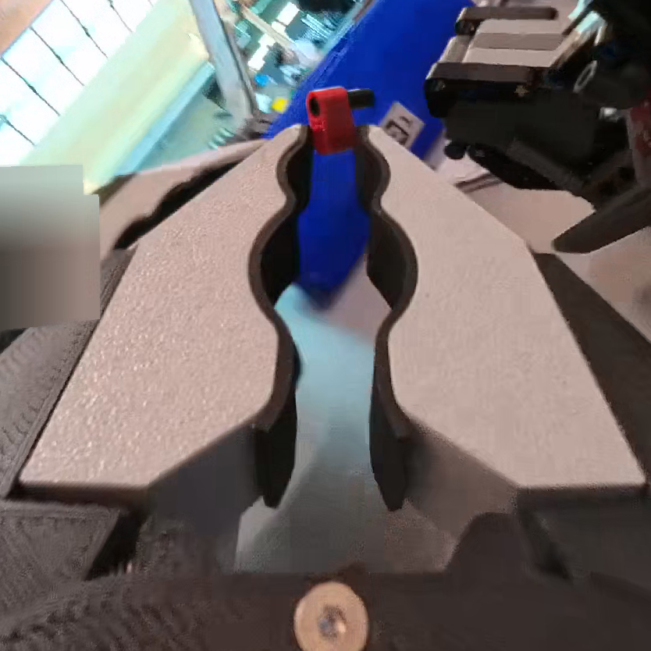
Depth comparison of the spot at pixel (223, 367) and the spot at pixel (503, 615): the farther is the spot at pixel (223, 367).
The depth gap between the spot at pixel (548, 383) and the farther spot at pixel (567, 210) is 17.7 cm.
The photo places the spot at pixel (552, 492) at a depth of 6.8 cm.
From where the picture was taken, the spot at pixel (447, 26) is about 47.5 cm away.
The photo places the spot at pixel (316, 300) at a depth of 51.8 cm.
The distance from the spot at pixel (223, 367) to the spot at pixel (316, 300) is 44.0 cm.
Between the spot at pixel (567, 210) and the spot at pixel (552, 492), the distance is 21.2 cm.
